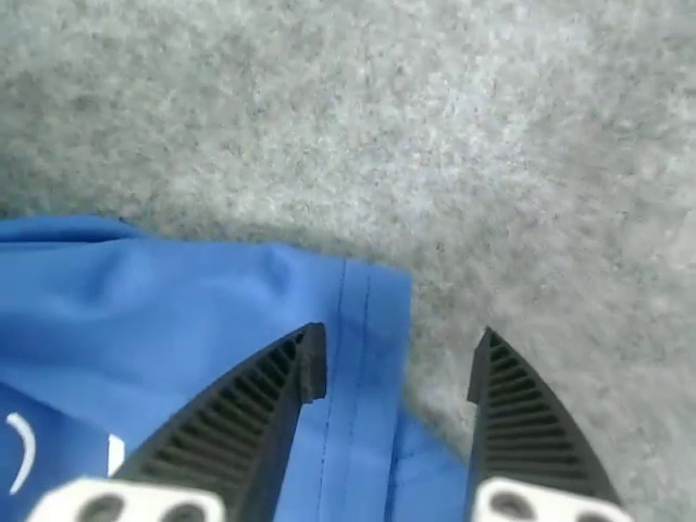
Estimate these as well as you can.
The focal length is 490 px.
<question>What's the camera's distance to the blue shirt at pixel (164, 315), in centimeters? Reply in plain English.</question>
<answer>Its depth is about 12.9 cm.</answer>
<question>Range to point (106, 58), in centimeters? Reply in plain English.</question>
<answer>Around 12.6 cm.</answer>
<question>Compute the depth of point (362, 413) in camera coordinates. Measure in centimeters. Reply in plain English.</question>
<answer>About 13.4 cm.</answer>
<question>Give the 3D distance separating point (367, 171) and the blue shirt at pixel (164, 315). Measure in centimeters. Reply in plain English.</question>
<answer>Close to 6.6 cm.</answer>
